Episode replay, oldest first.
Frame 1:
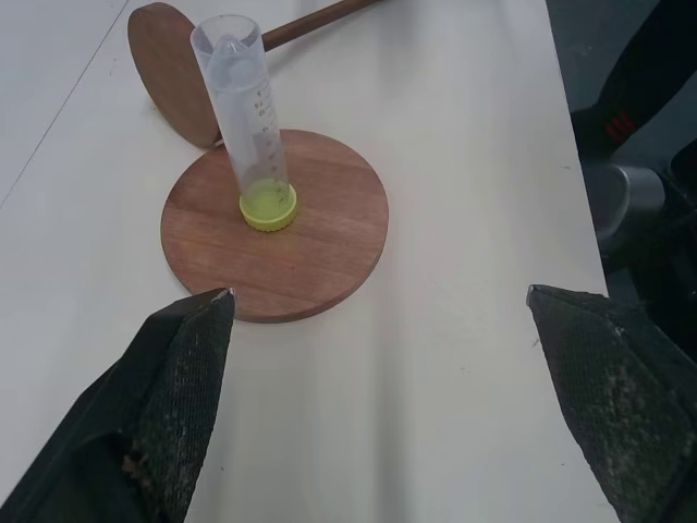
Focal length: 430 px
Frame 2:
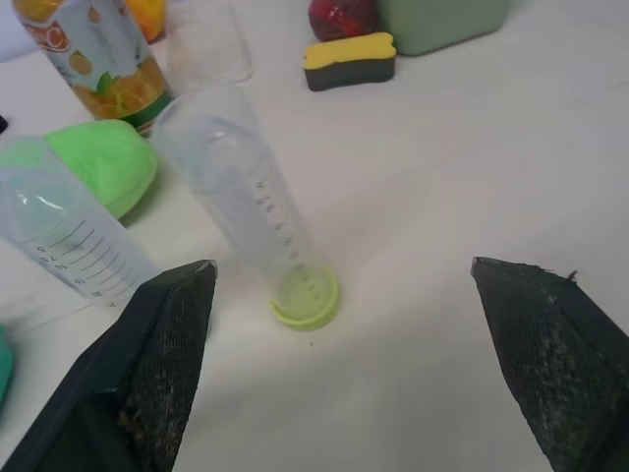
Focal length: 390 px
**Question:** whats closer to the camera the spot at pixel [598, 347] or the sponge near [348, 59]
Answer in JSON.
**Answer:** {"estimate": "spot at pixel [598, 347]"}

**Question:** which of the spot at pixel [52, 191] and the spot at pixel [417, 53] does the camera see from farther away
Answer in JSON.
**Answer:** {"estimate": "spot at pixel [417, 53]"}

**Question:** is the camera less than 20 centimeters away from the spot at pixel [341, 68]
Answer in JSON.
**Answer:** {"estimate": false}

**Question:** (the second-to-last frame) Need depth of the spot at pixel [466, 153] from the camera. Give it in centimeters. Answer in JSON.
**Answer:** {"estimate_cm": 30.3}

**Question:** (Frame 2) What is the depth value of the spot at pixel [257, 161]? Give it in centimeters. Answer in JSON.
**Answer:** {"estimate_cm": 12.8}

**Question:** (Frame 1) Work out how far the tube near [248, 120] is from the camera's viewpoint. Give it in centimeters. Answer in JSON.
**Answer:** {"estimate_cm": 19.8}

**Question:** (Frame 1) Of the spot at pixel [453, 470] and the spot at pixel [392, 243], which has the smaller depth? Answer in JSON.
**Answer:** {"estimate": "spot at pixel [453, 470]"}

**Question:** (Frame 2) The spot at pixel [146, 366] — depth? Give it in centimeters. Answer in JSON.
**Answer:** {"estimate_cm": 6.2}

